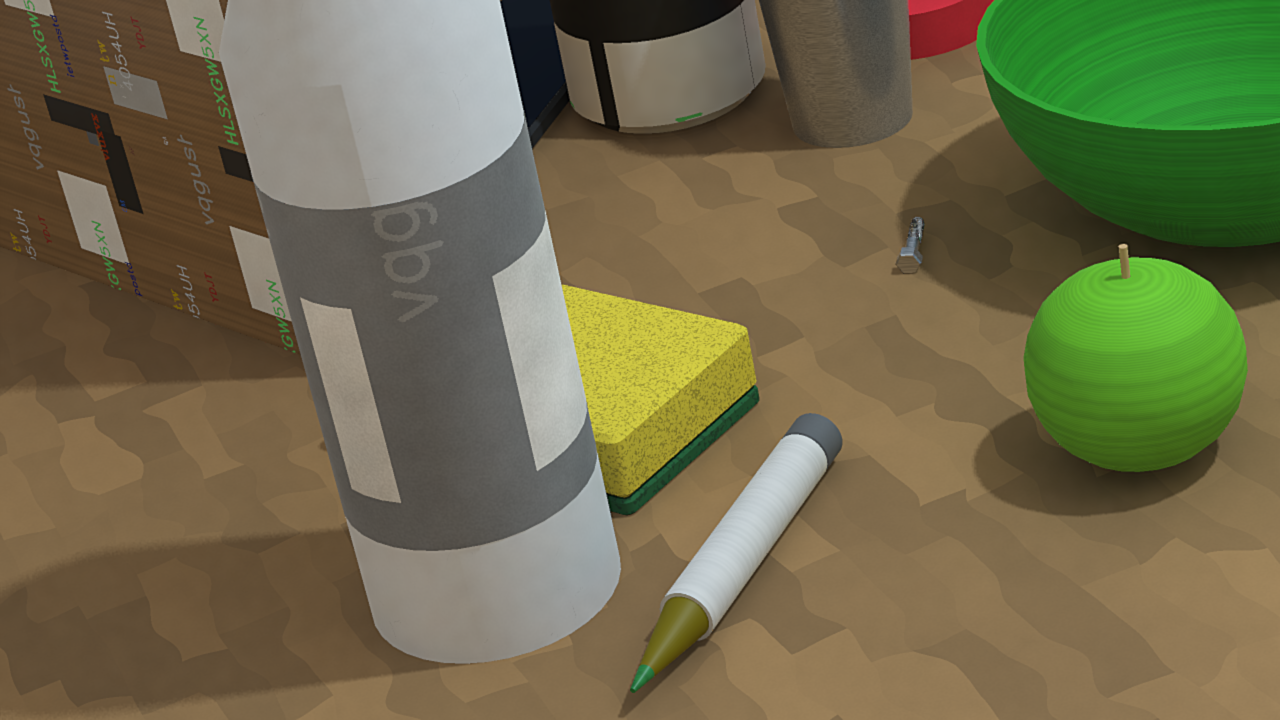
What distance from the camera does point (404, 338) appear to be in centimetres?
76.5

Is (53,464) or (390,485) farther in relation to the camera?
(53,464)

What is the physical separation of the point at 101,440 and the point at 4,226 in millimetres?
165

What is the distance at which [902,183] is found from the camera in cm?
102.7

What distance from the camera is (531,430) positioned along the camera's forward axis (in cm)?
79.1

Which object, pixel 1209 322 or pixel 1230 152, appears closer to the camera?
pixel 1209 322

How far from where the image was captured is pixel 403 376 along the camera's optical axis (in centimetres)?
77.2

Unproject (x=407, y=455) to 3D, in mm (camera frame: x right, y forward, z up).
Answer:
(-64, 785, -26)

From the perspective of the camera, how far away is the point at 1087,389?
815mm

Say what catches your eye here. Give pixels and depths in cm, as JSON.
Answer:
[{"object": "bolt", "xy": [911, 249], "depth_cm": 96.8}]

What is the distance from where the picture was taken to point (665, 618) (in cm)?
80.0

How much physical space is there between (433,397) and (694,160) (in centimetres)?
31.8

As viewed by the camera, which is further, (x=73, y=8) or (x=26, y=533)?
(x=73, y=8)

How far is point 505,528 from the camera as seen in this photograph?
799mm

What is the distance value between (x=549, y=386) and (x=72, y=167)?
1.039 ft

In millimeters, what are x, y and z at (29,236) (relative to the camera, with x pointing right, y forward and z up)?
(-234, 1089, 47)

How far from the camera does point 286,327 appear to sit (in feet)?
3.25

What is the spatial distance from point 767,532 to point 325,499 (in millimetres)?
159
